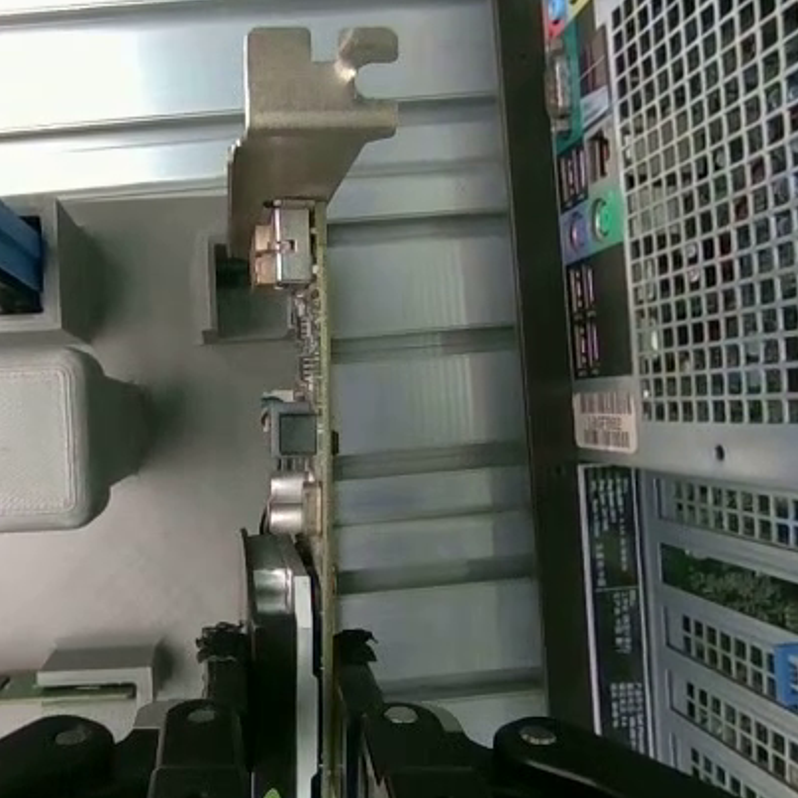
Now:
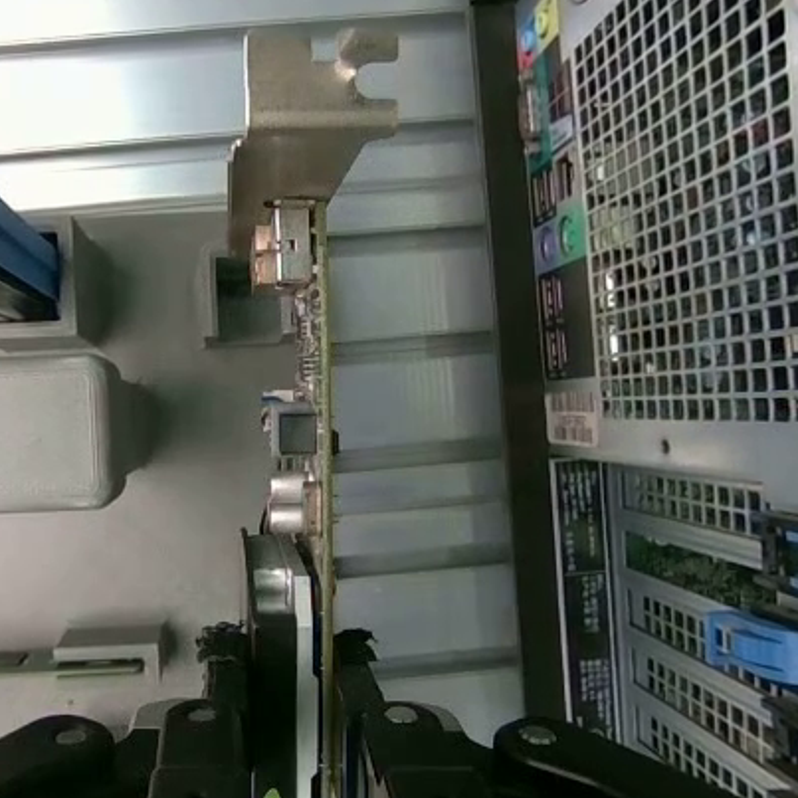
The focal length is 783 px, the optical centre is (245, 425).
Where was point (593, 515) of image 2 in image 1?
[625, 526]
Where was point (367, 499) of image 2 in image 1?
[375, 508]
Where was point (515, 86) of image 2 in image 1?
[541, 58]
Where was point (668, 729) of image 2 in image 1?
[711, 762]
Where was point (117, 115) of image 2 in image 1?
[110, 92]
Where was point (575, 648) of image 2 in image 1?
[605, 670]
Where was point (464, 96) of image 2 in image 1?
[484, 70]
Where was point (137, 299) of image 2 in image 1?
[129, 292]
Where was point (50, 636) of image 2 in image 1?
[35, 658]
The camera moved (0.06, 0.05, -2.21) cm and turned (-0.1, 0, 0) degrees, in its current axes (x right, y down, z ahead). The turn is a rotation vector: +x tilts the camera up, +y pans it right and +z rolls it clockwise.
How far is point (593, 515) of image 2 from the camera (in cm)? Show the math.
Same point in image 1: (625, 526)
Lens distortion: small
Corrected for the turn = (625, 526) rotated by (0.1, 0, 0) degrees = (625, 525)
Shift in x = 625 - 593 = 32 px
Pixels from centre = 625 - 245 = 380 px
Depth = (focal length * move right - pixels from centre * move ahead) / shift = (783 * 0.06 - 380 * (-2.21)) / 32 = (46.98 - (-839.8)) / 32 = 886.78 / 32 = 27.7 cm
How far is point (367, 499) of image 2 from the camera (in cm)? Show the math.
Same point in image 1: (375, 508)
Lens distortion: small
Corrected for the turn = (375, 508) rotated by (0.1, 0, 0) degrees = (375, 507)
Shift in x = 375 - 367 = 8 px, too small to triangulate
Depth ≈ 29.2 cm
